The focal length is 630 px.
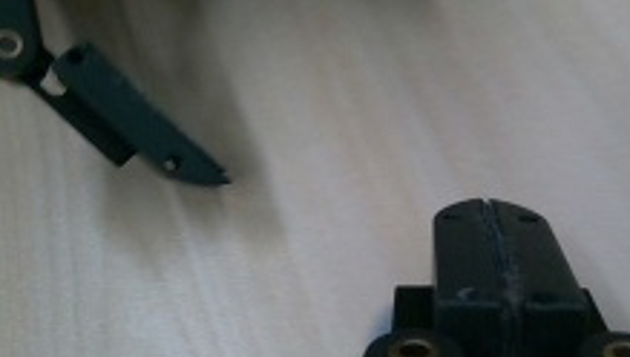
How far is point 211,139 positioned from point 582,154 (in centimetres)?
9.3

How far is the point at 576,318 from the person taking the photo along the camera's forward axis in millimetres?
70

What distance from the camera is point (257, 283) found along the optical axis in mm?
145

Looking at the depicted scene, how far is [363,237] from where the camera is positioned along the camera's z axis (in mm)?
143

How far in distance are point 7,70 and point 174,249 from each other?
51 millimetres

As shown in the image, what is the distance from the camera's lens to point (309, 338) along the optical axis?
0.135 metres

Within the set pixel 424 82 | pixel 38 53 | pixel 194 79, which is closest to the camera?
pixel 38 53

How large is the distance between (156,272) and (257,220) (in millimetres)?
26

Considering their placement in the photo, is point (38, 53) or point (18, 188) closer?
point (38, 53)

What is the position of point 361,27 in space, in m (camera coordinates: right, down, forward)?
(0.013, -0.042, 0.175)

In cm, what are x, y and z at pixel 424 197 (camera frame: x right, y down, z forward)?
(2.6, 0.4, 14.4)

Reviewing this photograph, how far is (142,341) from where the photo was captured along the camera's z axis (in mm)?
146

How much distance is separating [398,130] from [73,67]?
0.072 m

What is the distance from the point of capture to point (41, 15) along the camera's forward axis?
21.0cm

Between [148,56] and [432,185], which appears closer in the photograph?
[432,185]

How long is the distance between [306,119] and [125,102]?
45mm

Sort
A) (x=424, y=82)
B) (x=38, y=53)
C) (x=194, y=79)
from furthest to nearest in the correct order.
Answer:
(x=194, y=79) > (x=424, y=82) > (x=38, y=53)

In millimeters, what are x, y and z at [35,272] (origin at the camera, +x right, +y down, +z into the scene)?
(-66, 23, 163)

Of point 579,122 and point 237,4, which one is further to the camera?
point 237,4

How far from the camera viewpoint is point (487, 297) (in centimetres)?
7.4

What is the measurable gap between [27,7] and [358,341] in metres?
0.093

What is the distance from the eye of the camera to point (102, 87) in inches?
5.48

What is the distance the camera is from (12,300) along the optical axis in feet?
0.526
